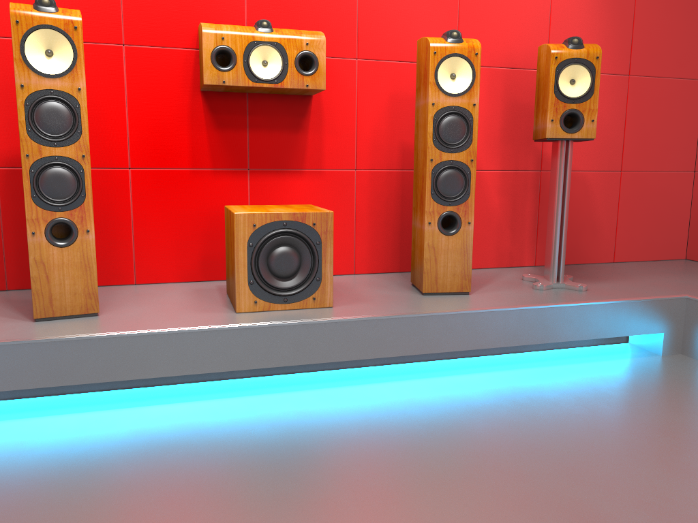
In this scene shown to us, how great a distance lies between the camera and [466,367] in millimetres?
2359

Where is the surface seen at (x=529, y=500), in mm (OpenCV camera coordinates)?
(428, 567, 1435)

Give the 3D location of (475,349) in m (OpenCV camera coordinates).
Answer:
(0.52, 0.36, 2.49)

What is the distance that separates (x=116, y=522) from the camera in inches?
52.4

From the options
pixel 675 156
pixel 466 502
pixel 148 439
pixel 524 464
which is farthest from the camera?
pixel 675 156

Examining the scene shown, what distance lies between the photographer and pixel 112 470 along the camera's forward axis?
1550mm

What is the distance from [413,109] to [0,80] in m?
1.74

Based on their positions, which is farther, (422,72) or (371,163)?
(371,163)

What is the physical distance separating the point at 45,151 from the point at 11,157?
1.95 feet

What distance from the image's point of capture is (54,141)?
1.96m

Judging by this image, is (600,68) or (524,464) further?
(600,68)

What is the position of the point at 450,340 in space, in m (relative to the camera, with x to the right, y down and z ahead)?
(0.37, 0.29, 2.22)

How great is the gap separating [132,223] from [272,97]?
0.82 metres

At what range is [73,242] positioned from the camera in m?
2.03

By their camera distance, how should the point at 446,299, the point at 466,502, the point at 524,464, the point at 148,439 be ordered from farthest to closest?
the point at 446,299 > the point at 148,439 > the point at 524,464 > the point at 466,502

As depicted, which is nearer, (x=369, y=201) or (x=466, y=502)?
(x=466, y=502)

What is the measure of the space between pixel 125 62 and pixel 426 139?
4.17 feet

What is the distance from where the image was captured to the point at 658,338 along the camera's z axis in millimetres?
2540

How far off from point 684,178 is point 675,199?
130 millimetres

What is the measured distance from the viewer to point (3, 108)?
93.7 inches

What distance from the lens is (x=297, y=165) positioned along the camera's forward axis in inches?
108

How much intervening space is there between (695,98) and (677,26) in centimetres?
40

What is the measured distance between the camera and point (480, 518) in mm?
1359
